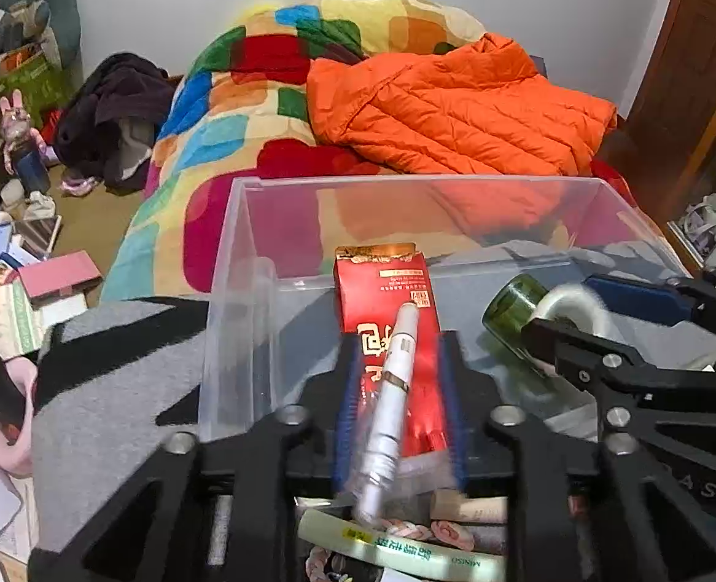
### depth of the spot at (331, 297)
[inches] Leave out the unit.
9.6

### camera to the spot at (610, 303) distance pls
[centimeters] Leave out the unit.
15.2

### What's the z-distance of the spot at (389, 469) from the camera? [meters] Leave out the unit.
0.103

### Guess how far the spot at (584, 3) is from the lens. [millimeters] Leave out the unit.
1253

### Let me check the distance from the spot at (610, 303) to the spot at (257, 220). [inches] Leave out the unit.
7.8

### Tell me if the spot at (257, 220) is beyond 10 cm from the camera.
Yes

